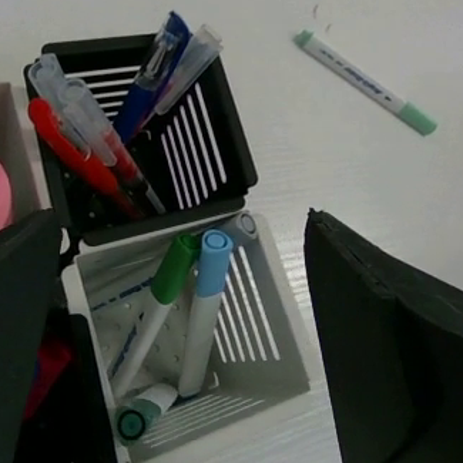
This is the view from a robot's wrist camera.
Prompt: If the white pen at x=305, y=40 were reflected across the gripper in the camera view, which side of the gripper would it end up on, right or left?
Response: left

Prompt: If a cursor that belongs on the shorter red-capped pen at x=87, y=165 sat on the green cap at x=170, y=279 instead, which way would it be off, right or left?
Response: right

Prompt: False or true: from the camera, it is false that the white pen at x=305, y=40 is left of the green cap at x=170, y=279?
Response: true

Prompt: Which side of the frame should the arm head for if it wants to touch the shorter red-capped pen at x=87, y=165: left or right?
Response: left

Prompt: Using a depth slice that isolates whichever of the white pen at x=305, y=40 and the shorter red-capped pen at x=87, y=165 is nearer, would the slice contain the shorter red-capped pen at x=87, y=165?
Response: yes

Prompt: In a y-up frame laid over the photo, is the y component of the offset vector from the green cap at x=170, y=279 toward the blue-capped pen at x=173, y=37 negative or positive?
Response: positive

